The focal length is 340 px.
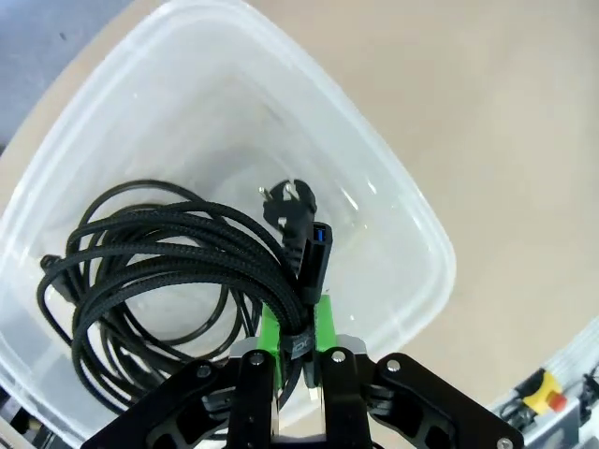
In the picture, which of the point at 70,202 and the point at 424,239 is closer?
the point at 424,239

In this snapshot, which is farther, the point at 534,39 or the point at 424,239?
the point at 534,39

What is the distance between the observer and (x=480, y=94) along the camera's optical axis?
0.247m

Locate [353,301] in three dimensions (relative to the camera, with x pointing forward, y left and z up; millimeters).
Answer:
(302, -50, -65)

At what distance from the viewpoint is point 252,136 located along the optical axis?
0.244 m

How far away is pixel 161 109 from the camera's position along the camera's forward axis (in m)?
0.215

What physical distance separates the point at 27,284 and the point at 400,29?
37.9 centimetres

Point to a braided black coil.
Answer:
(177, 244)

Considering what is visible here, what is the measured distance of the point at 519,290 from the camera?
0.312 metres

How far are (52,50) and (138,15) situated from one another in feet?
4.052

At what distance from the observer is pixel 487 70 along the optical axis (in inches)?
9.46

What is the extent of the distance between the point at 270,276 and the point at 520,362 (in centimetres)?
40.2

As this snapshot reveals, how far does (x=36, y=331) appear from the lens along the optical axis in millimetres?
245

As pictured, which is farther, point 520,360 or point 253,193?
point 520,360

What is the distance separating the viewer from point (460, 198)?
276 millimetres

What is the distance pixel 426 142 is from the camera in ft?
0.852

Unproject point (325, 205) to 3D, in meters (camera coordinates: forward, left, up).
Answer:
(0.266, -0.021, 0.020)

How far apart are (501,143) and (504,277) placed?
0.138m
